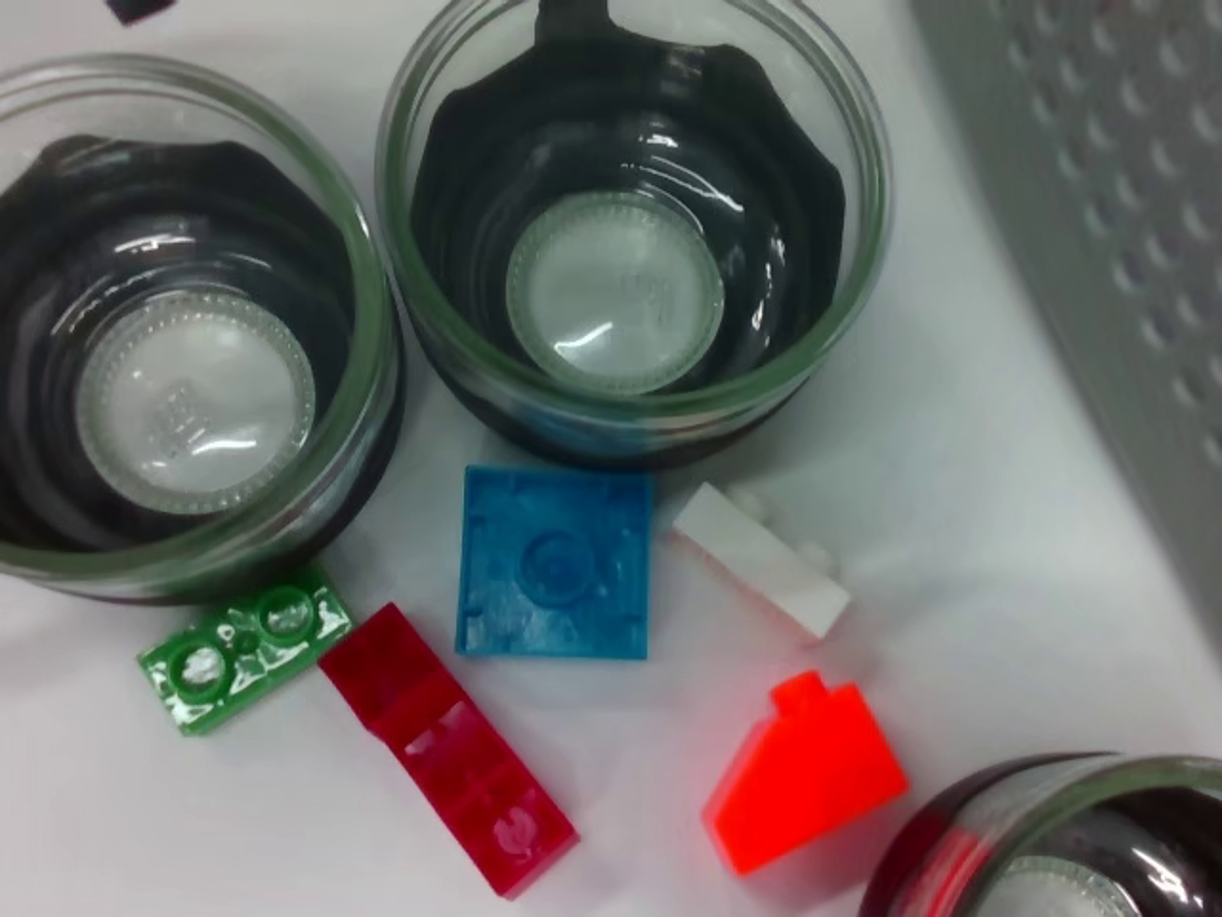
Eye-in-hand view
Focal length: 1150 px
Input: Suppose each object is pasted where the other one was. Is the red sloped block at pixel (x=812, y=768) now to the right or left of the green block at pixel (x=252, y=644)?
Output: Left.
Input: Does the left side of the frame lie nearer to the red sloped block at pixel (x=812, y=768) than the right side does?
Output: No.
